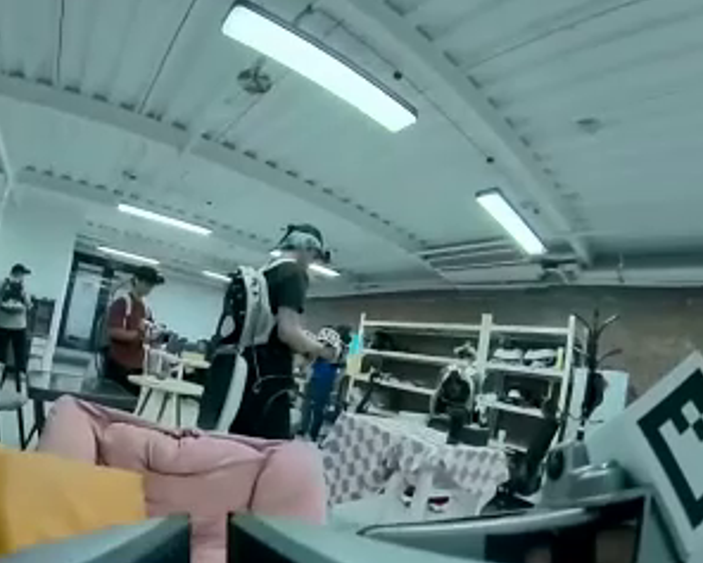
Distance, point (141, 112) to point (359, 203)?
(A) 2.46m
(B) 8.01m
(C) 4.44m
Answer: A
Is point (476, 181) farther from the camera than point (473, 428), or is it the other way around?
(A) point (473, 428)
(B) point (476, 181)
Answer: B
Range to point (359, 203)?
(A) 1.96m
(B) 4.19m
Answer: B
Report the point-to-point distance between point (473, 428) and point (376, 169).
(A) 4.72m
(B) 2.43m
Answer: B
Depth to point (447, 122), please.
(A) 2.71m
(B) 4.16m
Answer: A
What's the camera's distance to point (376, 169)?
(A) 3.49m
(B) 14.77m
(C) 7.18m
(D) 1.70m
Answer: A
